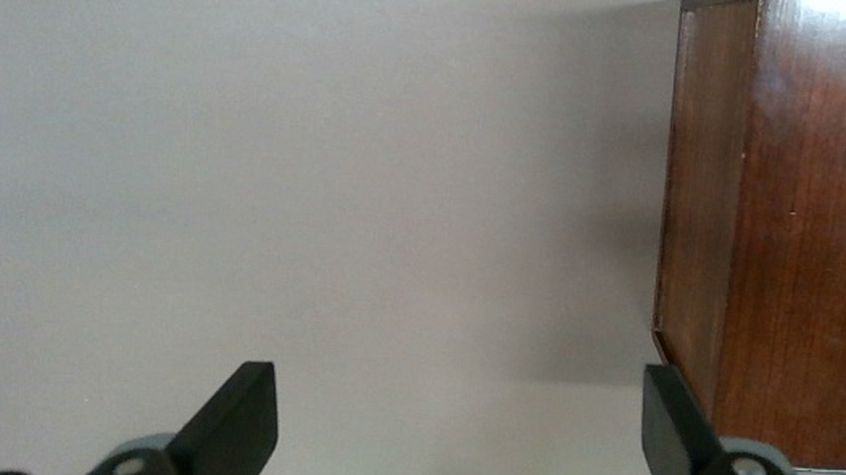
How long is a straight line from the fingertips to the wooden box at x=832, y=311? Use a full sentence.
The straight-line distance between the gripper tips and the wooden box at x=832, y=311 is 357 millimeters.
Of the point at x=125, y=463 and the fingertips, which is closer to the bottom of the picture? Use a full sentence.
The point at x=125, y=463 is nearer the bottom of the picture than the fingertips.
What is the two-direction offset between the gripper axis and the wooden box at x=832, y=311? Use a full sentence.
It's 239 millimeters to the right and 64 millimeters down in the gripper's frame.
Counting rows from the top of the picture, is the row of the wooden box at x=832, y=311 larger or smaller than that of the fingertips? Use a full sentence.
The row number is smaller for the wooden box at x=832, y=311.
